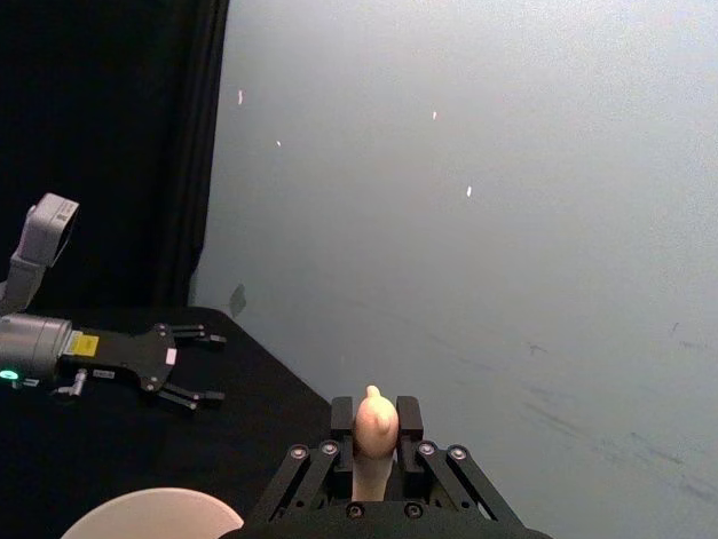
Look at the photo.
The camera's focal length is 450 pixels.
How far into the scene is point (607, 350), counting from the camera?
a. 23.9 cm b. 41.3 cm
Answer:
b
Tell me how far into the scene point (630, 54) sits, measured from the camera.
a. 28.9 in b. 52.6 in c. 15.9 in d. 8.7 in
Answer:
c
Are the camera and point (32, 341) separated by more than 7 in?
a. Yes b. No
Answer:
a
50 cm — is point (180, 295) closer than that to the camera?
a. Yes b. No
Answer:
b
